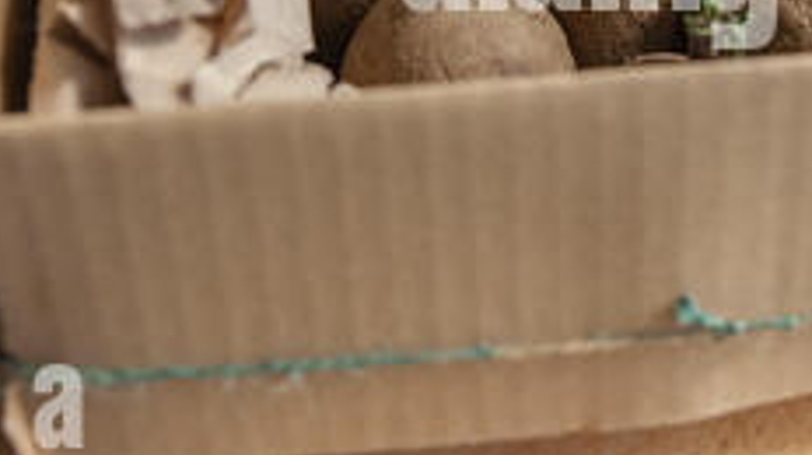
Question: How far away from the viewer does the string around box at (687, 327) sit in centimeters?
Answer: 58.8 cm

Question: Compute the depth of the brown cardboard box at (649, 155) in camera coordinates. In centimeters, please.
Answer: 56.1 cm

Question: How much distance separates the camera from the spot at pixel (397, 330) in centimeters?
Answer: 57.8 cm

